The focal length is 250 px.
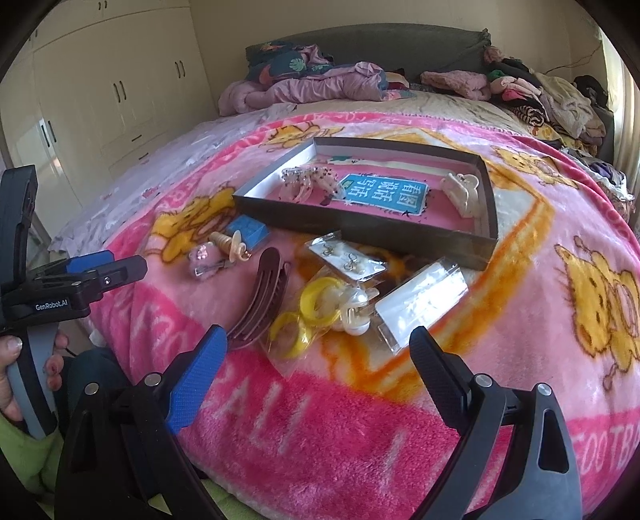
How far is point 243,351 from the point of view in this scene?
0.617ft

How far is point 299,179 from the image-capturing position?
0.311 meters

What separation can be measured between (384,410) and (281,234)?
211 mm

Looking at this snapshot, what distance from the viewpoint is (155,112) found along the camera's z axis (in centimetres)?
168.1

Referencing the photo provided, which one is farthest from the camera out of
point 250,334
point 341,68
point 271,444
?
point 341,68

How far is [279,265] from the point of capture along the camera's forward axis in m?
0.216

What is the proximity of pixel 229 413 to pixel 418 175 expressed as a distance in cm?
38.0

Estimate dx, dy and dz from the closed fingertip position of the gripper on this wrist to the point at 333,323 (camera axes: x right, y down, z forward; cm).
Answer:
(1.0, 0.6, 4.2)

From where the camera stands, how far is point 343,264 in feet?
0.673

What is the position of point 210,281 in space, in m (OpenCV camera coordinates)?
(-0.116, 0.020, 0.247)

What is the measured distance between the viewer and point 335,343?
0.601 ft

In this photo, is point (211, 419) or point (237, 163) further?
point (237, 163)

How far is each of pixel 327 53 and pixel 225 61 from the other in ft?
4.149

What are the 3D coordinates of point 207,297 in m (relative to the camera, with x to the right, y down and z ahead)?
(-0.114, 0.035, 0.235)

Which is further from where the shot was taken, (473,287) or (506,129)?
(506,129)

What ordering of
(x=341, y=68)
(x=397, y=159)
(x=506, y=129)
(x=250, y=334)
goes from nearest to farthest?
(x=250, y=334), (x=397, y=159), (x=506, y=129), (x=341, y=68)

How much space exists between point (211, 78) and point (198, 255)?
3.071 metres

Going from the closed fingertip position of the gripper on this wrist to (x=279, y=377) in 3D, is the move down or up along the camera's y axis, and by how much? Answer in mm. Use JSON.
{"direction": "down", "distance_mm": 49}

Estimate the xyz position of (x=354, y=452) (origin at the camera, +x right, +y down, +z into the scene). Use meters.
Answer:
(0.024, 0.122, 0.123)

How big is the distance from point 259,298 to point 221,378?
76 mm

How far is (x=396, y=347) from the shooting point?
16.4 cm

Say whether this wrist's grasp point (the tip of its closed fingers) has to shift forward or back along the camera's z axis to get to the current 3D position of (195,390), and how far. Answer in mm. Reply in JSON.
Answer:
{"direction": "back", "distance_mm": 53}

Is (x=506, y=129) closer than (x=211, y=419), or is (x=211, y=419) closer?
(x=211, y=419)

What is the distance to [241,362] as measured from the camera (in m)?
0.181

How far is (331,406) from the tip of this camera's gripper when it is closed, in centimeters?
6.5

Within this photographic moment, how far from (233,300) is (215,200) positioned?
21.9 centimetres

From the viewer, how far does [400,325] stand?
0.165 m
